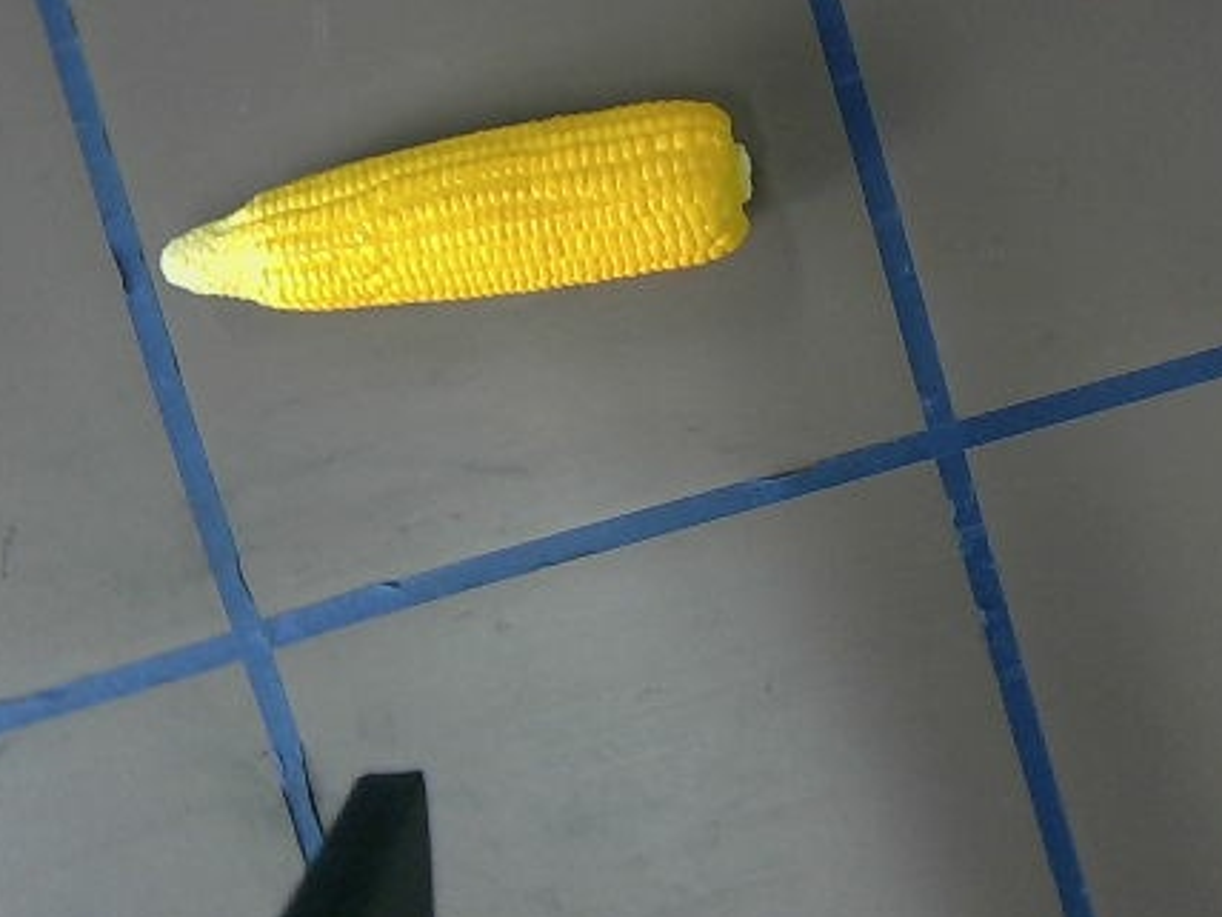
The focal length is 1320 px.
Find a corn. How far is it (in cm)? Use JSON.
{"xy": [618, 189], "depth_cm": 38.2}
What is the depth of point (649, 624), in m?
0.436
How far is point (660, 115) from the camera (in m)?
0.390
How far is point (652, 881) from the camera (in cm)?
44.1
